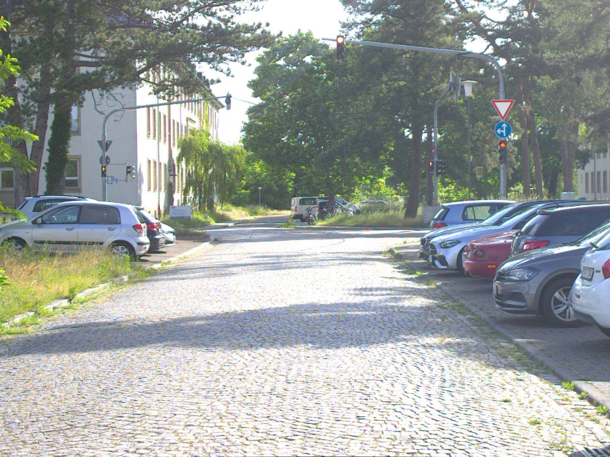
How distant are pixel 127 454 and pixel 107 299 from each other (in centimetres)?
1321

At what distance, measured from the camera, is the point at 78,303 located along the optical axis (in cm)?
1961

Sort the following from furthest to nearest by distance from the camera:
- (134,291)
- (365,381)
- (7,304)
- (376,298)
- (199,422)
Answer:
(134,291)
(376,298)
(7,304)
(365,381)
(199,422)

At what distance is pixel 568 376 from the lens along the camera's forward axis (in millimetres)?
11870

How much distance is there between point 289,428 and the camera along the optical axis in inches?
347

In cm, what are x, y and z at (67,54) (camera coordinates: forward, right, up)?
(5048, -916, 669)

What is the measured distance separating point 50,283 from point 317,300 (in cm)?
465

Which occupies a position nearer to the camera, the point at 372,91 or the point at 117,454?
the point at 117,454

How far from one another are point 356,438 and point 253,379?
8.85 ft

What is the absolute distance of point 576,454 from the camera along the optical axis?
819 centimetres

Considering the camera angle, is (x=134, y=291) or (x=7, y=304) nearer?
(x=7, y=304)

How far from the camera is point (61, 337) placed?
48.6ft

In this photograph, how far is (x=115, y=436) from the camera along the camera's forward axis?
333 inches

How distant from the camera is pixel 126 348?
44.6ft

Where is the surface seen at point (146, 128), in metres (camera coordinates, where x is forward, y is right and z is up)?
(79.60, -9.60, 6.05)

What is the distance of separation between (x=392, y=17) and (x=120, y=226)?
45068mm

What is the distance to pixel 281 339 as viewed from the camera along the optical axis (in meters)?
14.1

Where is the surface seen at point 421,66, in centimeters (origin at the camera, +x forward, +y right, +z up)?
(7225, 646, 892)

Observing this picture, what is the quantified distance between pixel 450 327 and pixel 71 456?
8.65 m

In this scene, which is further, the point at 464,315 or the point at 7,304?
the point at 464,315

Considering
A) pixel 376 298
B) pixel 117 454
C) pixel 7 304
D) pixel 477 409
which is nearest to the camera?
pixel 117 454

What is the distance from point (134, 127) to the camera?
261 feet

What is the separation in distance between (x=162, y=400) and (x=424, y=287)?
1368 centimetres
